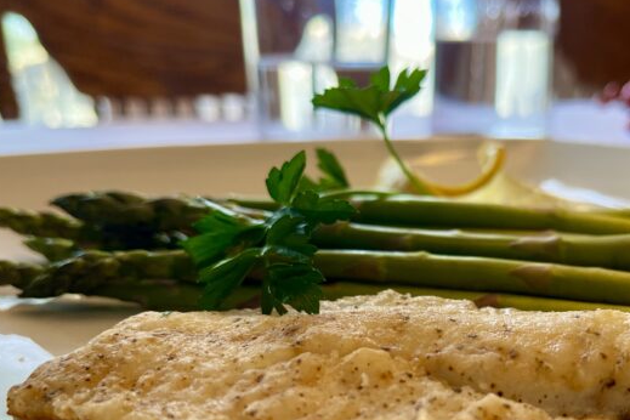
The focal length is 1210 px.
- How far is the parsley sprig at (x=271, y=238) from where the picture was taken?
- 27.3 cm
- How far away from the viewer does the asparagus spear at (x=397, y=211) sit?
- 33.1 cm
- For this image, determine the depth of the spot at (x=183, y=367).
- 24.6 cm
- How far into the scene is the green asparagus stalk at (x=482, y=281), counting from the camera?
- 29.5 cm
